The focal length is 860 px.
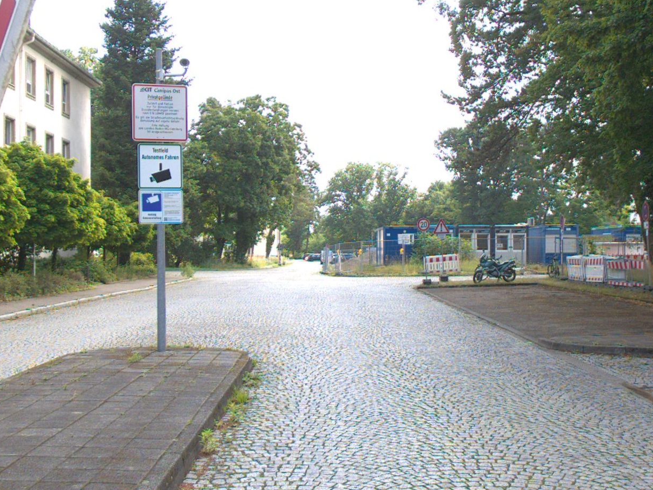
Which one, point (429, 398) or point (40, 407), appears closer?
point (40, 407)

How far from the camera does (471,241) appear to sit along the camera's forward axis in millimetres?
57693

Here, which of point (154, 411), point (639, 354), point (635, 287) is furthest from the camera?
point (635, 287)

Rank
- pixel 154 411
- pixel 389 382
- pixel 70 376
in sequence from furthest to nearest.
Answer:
1. pixel 389 382
2. pixel 70 376
3. pixel 154 411

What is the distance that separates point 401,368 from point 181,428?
5512 mm

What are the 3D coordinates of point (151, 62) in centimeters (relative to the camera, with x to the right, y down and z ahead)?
(-1056, -1055, 5224)

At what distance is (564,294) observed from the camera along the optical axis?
98.3 ft

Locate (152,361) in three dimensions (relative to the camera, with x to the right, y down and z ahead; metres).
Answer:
(-2.15, 1.38, 10.68)

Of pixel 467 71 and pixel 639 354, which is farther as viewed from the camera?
pixel 467 71

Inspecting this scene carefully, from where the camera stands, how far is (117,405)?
306 inches

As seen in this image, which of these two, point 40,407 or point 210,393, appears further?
point 210,393

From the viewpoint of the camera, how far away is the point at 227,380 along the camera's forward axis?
30.5 feet

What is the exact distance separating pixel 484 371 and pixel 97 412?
6.25 m

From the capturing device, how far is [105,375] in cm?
945

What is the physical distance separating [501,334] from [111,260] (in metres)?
36.7

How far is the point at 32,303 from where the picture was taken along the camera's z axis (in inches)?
1058

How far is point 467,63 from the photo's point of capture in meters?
40.0

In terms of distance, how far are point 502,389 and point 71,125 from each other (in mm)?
45675

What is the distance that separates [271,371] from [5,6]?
8571 mm

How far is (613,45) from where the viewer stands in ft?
48.5

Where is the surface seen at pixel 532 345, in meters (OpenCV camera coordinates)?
(3.78, 1.76, 15.77)

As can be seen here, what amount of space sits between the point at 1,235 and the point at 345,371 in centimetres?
1735

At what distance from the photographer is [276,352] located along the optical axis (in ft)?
44.0
